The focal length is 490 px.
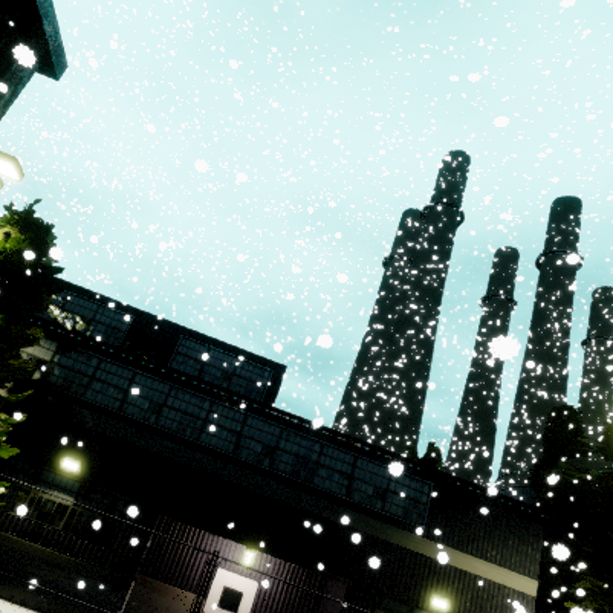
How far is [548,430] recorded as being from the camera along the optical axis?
3132 centimetres

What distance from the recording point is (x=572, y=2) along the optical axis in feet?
22.8

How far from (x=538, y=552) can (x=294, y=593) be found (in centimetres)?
810

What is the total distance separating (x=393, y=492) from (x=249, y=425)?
5195mm

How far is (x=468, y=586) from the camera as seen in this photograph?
49.3ft

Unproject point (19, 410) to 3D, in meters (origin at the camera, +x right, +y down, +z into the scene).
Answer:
(-8.80, 3.24, 13.78)

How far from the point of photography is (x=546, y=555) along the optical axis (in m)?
25.1

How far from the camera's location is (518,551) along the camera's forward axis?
52.3 feet

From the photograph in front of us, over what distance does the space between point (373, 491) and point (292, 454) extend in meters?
2.90

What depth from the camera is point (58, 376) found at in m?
14.6

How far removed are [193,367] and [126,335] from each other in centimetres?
293

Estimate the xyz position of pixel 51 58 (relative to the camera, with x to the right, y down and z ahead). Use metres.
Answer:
(-8.28, -7.78, 15.78)

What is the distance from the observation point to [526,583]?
15.5 meters

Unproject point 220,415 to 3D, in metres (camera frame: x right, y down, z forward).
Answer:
(-2.87, 3.66, 15.45)

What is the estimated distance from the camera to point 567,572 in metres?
23.9

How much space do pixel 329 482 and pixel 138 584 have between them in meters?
6.95

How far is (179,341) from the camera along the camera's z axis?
62.8 ft

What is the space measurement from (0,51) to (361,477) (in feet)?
56.7
